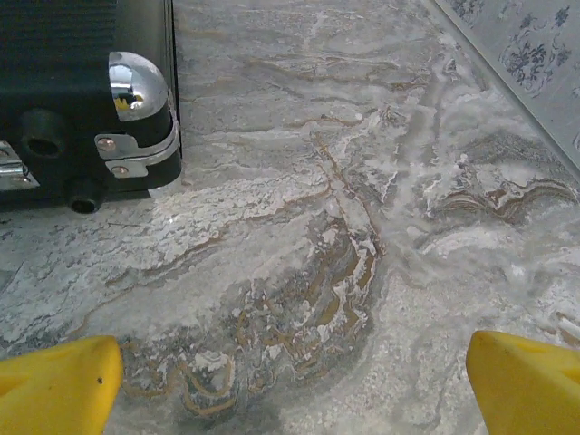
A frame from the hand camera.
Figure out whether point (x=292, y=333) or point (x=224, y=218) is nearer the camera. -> Point (x=292, y=333) is in front.
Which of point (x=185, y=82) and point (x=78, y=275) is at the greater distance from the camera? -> point (x=185, y=82)
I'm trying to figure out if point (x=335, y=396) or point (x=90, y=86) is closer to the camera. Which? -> Point (x=90, y=86) is closer.
